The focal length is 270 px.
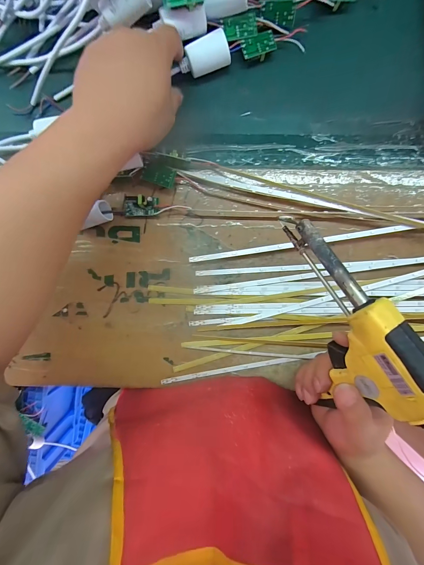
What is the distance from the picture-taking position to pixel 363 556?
19.3cm

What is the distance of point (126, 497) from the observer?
0.20m

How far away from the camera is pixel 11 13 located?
0.28 m

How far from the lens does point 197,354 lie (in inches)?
12.54

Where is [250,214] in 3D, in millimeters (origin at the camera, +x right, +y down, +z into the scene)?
(44, -78, 305)

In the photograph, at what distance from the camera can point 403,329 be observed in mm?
192

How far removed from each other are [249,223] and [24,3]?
13.00 inches

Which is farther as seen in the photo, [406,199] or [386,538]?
[406,199]

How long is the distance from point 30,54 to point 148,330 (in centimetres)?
33.7

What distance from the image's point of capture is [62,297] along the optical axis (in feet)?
1.06

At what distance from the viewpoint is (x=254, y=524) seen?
0.19 m

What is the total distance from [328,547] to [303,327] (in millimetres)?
184

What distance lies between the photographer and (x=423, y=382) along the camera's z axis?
7.05 inches

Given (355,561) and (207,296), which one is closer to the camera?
(355,561)

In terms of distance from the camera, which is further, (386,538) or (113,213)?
(113,213)

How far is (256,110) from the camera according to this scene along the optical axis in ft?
0.99

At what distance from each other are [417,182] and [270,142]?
6.73 inches

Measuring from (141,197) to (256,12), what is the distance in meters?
0.23

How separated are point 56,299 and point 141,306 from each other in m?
0.10

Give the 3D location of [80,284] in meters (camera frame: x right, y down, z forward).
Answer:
(-0.159, 0.002, 0.321)

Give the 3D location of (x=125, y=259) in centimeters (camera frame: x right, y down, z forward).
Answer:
(-10.1, -2.7, 31.2)
